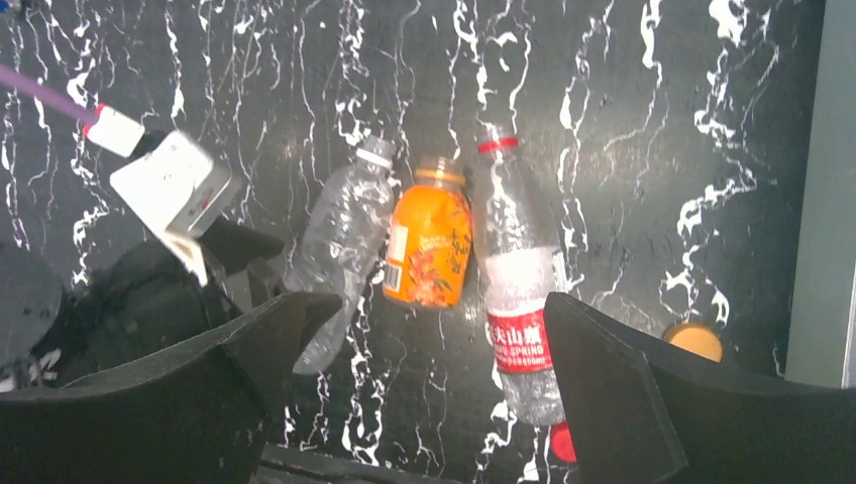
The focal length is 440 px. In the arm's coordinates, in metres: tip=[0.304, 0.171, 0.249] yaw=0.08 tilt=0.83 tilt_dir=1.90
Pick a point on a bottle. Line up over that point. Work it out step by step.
Bottle: at (351, 211)
Spot straight below the gripper: (489, 252)
Offset right in the picture ≈ -0.113 m
Offset up in the picture ≈ 0.031 m
Picture right, in the arm's axes = (cos(yaw), sin(yaw)) = (cos(0.08), sin(0.08)) = (0.997, 0.080)
Picture up, in the arm's axes = (-sin(yaw), cos(yaw)) = (-0.080, 0.997)
Move = offset right × picture right + offset up × picture up = -0.113 × (0.997, 0.080) + 0.031 × (-0.080, 0.997) = (-0.115, 0.022) m
Target = tip + move = (0.304, 0.171) + (-0.115, 0.022) = (0.189, 0.193) m
Distance to move = √((-0.115)² + 0.022²) = 0.117 m
Lined up already (within 0.02 m)? 0.117 ≥ 0.02, so no
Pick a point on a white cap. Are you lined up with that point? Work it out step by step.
White cap: at (117, 131)
Spot straight below the gripper: (489, 252)
Offset right in the picture ≈ -0.166 m
Offset up in the picture ≈ 0.071 m
Picture right, in the arm's axes = (cos(yaw), sin(yaw)) = (cos(0.08), sin(0.08)) = (0.997, 0.080)
Picture up, in the arm's axes = (-sin(yaw), cos(yaw)) = (-0.080, 0.997)
Move = offset right × picture right + offset up × picture up = -0.166 × (0.997, 0.080) + 0.071 × (-0.080, 0.997) = (-0.171, 0.058) m
Target = tip + move = (0.304, 0.171) + (-0.171, 0.058) = (0.133, 0.229) m
Distance to move = √((-0.171)² + 0.058²) = 0.181 m
Lined up (within 0.02 m)? 0.181 ≥ 0.02, so no
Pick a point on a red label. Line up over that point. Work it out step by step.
Red label: at (518, 332)
Spot straight below the gripper: (489, 252)
Offset right in the picture ≈ 0.022 m
Offset up in the picture ≈ -0.058 m
Picture right, in the arm's axes = (cos(yaw), sin(yaw)) = (cos(0.08), sin(0.08)) = (0.997, 0.080)
Picture up, in the arm's axes = (-sin(yaw), cos(yaw)) = (-0.080, 0.997)
Move = offset right × picture right + offset up × picture up = 0.022 × (0.997, 0.080) + (-0.058) × (-0.080, 0.997) = (0.027, -0.056) m
Target = tip + move = (0.304, 0.171) + (0.027, -0.056) = (0.331, 0.115) m
Distance to move = √(0.027² + (-0.056)²) = 0.062 m
Lined up already (within 0.02 m)? 0.062 ≥ 0.02, so no
